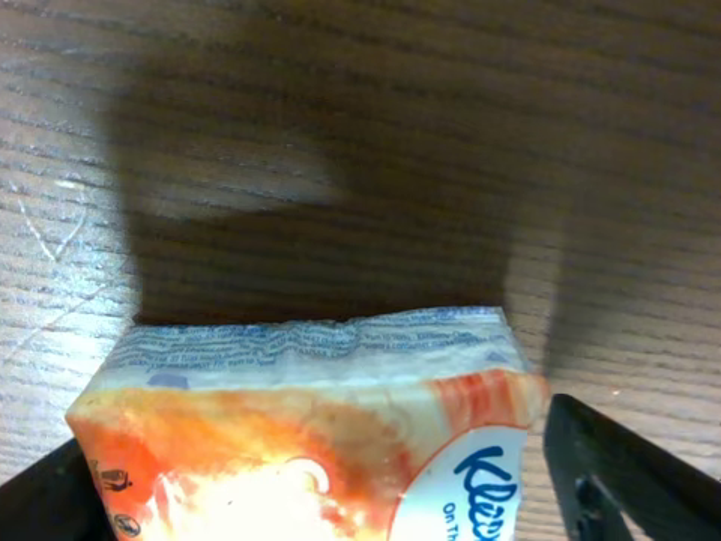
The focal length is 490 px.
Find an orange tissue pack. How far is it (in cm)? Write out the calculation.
Position in the image: (307, 376)
Endpoints: (68, 423), (530, 423)
Size in pixels = 530 - 68 = 462 px
Physical size ≈ 6.8 cm
Depth = focal length × physical size / size in pixels = 490 × 6.8 / 462 = 7.2 cm
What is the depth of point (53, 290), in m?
0.09
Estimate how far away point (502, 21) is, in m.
0.07
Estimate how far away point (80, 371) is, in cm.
10.0
